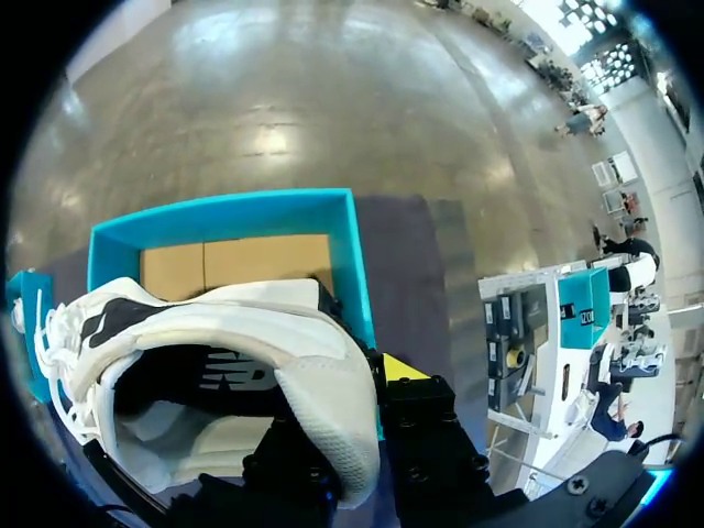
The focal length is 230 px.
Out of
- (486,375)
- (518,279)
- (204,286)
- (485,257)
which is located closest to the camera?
(204,286)

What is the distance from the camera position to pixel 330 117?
4.250ft

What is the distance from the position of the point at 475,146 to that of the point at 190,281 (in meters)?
2.220

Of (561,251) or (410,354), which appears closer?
(410,354)

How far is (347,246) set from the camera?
0.264 m

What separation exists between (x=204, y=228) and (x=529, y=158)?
125.41 inches

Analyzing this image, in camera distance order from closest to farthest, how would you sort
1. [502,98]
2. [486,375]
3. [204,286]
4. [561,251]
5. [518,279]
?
[204,286] < [486,375] < [518,279] < [561,251] < [502,98]

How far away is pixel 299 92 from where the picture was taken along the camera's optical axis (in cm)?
125.3

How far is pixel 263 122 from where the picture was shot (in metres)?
1.140

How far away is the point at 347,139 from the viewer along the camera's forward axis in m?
1.308

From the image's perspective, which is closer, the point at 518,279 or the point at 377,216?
the point at 377,216

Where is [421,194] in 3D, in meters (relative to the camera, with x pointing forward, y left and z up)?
(1.423, -0.353, 0.497)

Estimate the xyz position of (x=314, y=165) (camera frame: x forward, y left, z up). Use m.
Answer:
(1.214, 0.308, 0.604)

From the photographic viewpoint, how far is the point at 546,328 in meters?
1.718

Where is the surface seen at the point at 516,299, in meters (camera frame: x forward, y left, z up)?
(0.885, -0.672, -0.132)

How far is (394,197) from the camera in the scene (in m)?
0.429

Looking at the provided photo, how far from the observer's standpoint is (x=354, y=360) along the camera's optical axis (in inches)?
3.24

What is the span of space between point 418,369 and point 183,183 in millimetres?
1434

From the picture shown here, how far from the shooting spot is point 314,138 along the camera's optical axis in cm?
123.7

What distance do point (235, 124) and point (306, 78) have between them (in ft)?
2.300

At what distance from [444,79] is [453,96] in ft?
1.028

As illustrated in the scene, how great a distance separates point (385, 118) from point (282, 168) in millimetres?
871

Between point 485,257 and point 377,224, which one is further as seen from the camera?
point 485,257
